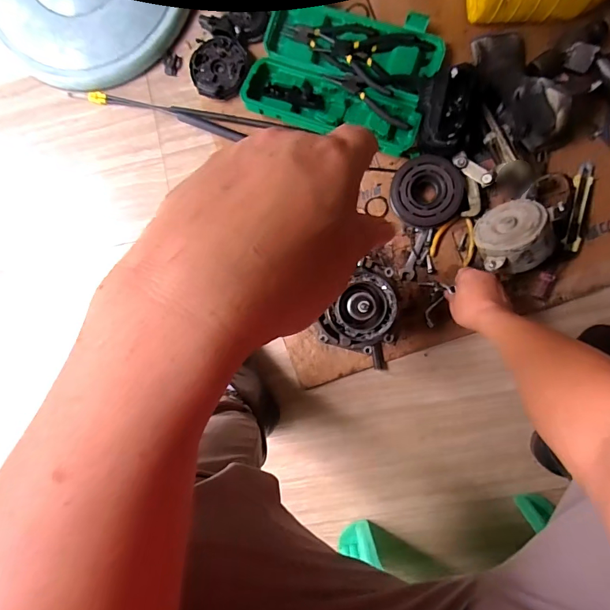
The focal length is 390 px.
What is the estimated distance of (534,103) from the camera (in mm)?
588

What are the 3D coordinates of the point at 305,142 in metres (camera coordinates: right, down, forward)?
(0.000, -0.064, 0.156)

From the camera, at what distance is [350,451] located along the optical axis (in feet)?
2.306

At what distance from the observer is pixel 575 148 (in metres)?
0.641

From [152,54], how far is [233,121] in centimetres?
21.0

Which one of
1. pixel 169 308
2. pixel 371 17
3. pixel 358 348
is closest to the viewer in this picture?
pixel 169 308

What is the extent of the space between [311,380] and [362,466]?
0.179 metres

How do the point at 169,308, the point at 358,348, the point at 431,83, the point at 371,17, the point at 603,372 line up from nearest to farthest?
the point at 169,308 < the point at 603,372 < the point at 358,348 < the point at 431,83 < the point at 371,17

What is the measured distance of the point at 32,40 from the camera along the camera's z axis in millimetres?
732

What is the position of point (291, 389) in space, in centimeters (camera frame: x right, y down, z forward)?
(-2.5, 14.9, 69.7)

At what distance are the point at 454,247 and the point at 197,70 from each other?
0.542 metres

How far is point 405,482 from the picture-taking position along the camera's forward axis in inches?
26.76

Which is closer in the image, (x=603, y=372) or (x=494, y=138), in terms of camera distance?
(x=603, y=372)

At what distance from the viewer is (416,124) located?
0.628 m

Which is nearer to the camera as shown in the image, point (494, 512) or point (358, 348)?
point (358, 348)

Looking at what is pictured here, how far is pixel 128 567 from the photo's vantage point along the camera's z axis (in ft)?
0.426

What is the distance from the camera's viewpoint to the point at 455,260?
658 millimetres

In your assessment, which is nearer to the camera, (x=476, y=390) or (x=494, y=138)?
(x=494, y=138)

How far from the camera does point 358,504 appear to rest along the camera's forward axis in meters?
0.701

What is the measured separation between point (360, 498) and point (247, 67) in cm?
78.0

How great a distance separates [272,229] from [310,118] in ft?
1.961

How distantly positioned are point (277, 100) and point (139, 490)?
66.0 cm

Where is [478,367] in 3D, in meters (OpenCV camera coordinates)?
(0.302, 0.109, 0.688)
